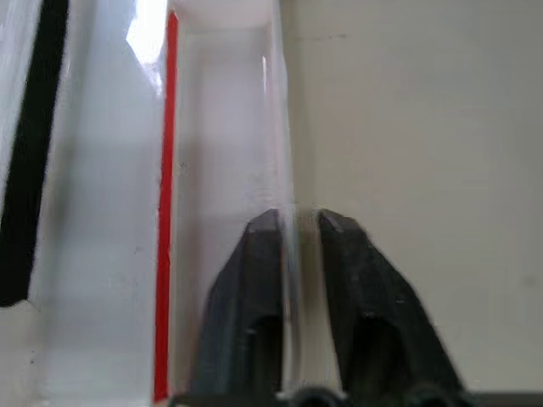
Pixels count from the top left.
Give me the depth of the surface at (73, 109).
About 115 mm.

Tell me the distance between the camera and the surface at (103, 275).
The depth is 103 mm.

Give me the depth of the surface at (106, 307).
About 101 mm from the camera.

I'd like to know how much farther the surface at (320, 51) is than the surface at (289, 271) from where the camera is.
Looks like 29 mm.

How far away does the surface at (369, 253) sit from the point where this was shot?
Maybe 76 mm.

